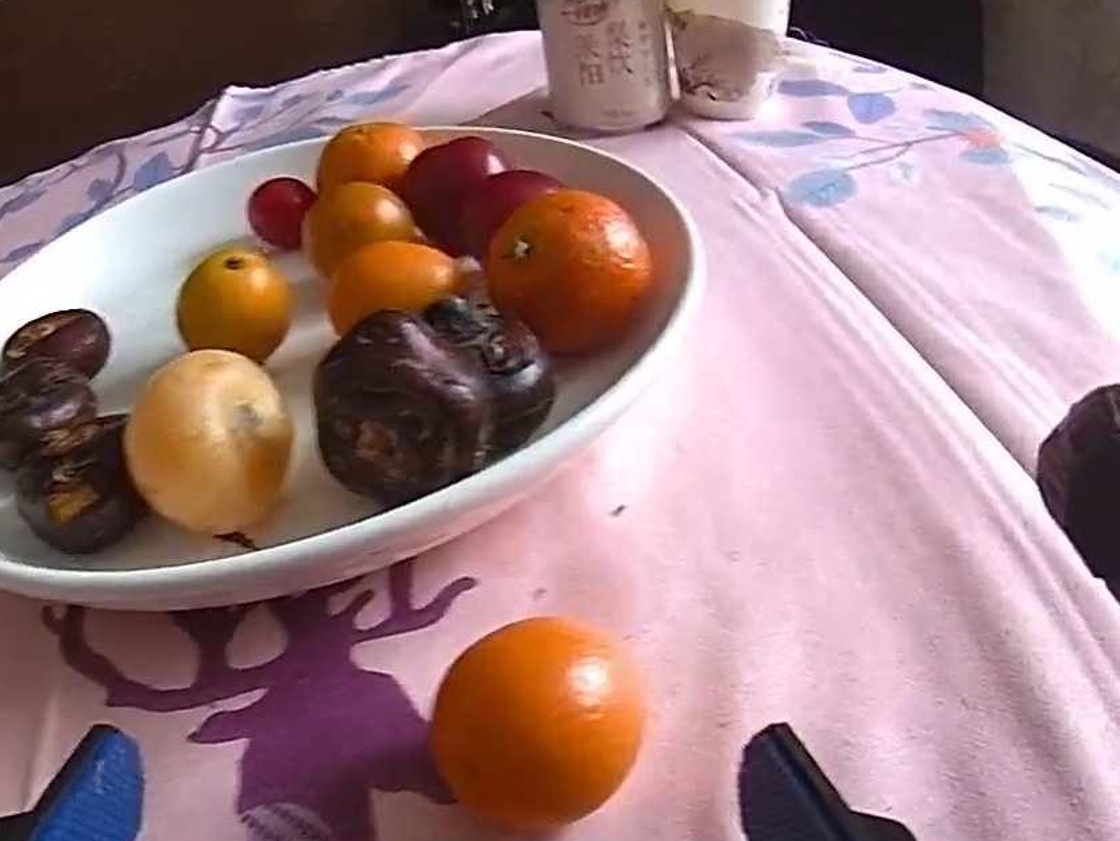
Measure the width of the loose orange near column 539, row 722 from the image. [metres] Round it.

About 0.04 m across.

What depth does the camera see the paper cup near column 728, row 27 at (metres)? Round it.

The depth is 0.34 m.

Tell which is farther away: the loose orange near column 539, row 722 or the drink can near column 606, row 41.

The farther one is the drink can.

